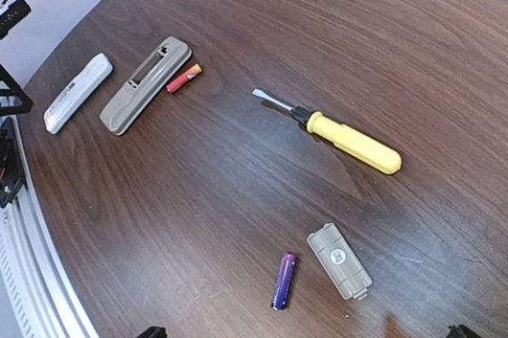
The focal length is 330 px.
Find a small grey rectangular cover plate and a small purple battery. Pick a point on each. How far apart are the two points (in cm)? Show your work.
Small grey rectangular cover plate: pixel (342, 266), depth ≈ 23.3 cm
Small purple battery: pixel (288, 265), depth ≈ 23.6 cm
Difference in the image plane ≈ 4.0 cm
Depth difference = 23.6 - 23.3 = 0.3 cm
Total distance = √(difference in the image plane² + depth difference²) = √(4.0² + 0.3²) = 4.0 cm
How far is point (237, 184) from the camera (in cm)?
27.8
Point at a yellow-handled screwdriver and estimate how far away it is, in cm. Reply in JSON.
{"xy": [353, 142], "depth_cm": 25.1}
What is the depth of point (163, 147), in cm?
31.1
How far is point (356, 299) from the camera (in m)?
0.223
